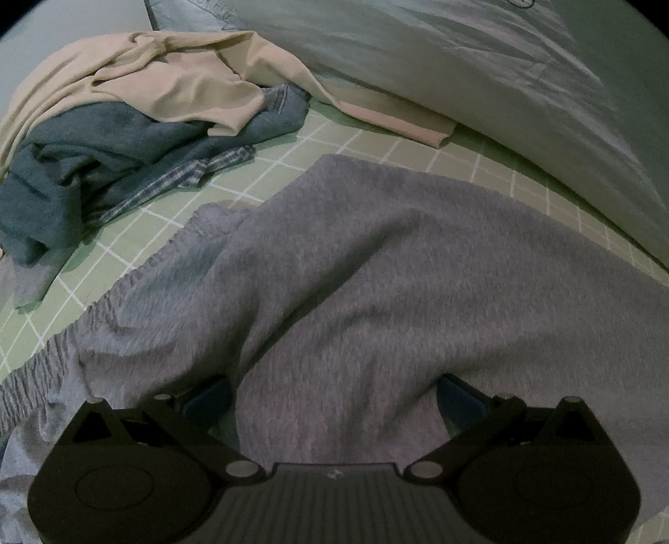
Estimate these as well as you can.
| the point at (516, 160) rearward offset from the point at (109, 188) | 4.9 centimetres |
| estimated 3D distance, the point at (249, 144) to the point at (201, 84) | 7.9 centimetres |
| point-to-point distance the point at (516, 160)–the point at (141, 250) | 35.9 centimetres |
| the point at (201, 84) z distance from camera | 21.0 centimetres |
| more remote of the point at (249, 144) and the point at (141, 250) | the point at (249, 144) |
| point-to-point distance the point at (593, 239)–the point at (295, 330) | 27.8 centimetres |
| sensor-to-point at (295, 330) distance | 13.6 centimetres |
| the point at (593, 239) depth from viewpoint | 20.9 centimetres |
